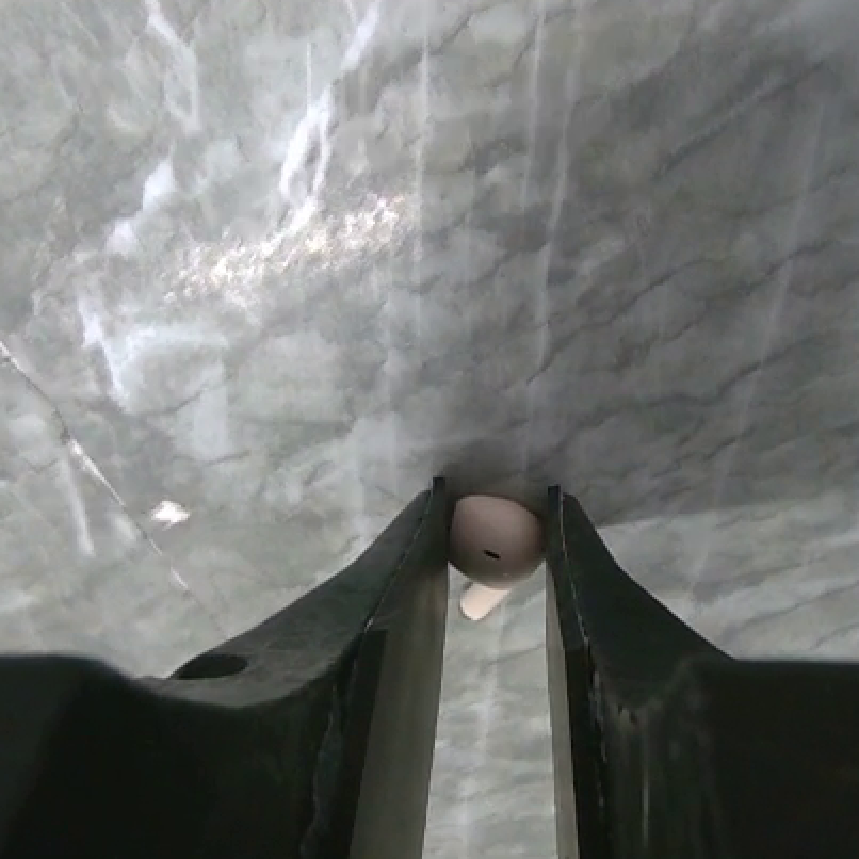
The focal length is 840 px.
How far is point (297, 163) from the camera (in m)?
0.116
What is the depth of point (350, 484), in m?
0.150
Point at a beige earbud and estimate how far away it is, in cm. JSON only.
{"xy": [495, 533], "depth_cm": 12.7}
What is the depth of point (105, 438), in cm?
14.7
